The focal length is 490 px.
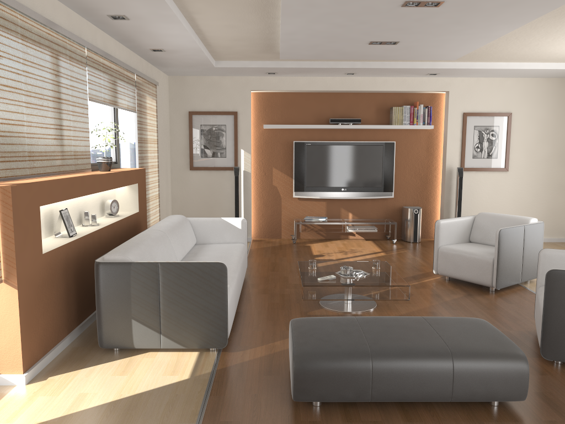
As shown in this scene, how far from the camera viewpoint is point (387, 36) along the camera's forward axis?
4755 millimetres

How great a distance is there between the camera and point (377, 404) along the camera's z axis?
9.00 feet

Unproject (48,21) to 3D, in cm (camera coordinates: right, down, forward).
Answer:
(-163, -132, 341)

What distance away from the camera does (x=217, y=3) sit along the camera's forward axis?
13.0 ft

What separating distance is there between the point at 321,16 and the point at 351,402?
118 inches

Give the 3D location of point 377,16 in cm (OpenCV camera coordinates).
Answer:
(78, -161, 405)

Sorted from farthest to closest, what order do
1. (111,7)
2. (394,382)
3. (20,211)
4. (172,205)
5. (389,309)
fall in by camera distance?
(172,205) → (389,309) → (111,7) → (20,211) → (394,382)

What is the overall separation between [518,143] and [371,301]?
4.45 metres

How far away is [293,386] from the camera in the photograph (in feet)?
8.62

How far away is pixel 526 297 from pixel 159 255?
11.5ft

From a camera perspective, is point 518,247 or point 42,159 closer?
point 42,159

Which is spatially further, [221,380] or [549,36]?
[549,36]

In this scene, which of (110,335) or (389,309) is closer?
(110,335)

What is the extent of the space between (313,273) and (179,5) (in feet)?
8.41

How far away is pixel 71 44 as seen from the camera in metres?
3.84

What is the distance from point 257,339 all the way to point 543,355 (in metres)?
1.96

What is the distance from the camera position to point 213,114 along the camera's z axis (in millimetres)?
7373

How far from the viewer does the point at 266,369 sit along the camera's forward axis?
3183mm

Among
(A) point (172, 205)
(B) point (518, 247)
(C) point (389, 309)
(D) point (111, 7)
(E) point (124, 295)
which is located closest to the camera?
(E) point (124, 295)

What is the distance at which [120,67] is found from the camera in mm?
5019

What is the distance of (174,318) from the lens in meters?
3.35

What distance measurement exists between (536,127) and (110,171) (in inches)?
246

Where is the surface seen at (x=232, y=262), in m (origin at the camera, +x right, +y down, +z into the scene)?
(-0.47, 0.47, 4.51)
